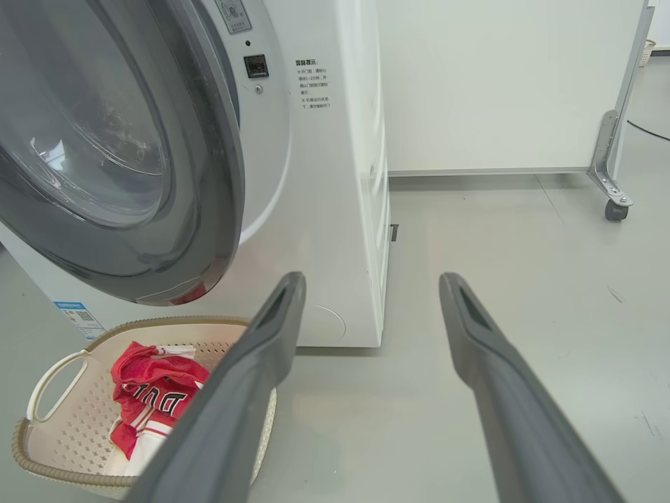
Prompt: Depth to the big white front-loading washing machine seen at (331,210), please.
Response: 42 centimetres

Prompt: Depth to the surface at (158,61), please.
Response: 24 centimetres

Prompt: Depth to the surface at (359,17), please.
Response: 39 centimetres

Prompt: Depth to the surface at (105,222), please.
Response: 46 centimetres

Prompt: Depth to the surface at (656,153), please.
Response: 107 centimetres

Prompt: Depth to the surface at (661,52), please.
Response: 223 centimetres

